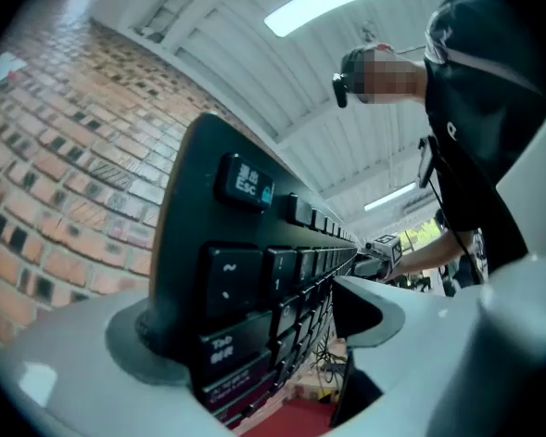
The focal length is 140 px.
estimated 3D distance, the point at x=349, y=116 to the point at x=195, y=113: 1.78 m
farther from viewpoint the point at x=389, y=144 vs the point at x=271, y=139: the point at x=389, y=144
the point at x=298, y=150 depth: 1.87 m
